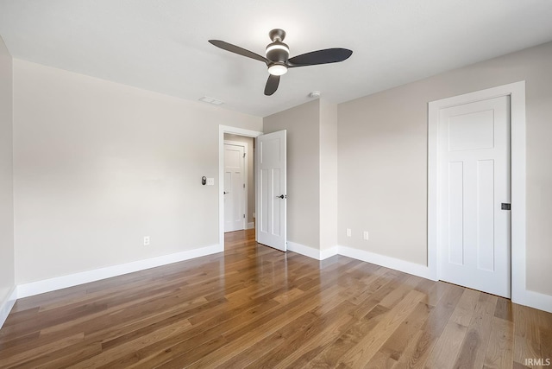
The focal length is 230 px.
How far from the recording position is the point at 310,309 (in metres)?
2.19

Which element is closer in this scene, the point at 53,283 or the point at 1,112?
the point at 1,112

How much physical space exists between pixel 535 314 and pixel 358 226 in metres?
1.89

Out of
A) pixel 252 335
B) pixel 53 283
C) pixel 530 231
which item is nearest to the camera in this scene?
pixel 252 335

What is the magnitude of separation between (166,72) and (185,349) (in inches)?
108

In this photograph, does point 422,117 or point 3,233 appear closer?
point 3,233

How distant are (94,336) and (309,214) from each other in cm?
280

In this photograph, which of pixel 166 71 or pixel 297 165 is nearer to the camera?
pixel 166 71

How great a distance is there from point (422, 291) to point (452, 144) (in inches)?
66.3

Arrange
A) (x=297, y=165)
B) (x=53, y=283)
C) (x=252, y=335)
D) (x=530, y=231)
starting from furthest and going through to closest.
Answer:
(x=297, y=165) > (x=53, y=283) > (x=530, y=231) > (x=252, y=335)

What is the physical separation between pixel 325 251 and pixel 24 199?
12.2 feet

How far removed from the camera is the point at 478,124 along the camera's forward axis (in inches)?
98.1

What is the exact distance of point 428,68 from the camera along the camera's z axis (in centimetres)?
260

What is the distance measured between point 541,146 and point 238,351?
316 centimetres

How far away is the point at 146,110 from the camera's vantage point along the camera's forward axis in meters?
3.19

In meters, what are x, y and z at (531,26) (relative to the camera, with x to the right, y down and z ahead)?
(2.09, -1.29, 1.89)

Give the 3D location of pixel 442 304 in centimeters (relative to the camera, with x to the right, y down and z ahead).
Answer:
(161, 117, 225)

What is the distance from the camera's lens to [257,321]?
2.02 m

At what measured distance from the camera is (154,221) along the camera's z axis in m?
3.28

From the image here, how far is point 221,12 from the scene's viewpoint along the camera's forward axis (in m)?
1.72

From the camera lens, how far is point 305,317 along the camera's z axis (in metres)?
2.06

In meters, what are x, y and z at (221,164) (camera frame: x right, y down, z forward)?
(-0.93, -0.34, 3.95)

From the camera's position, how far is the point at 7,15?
176 centimetres
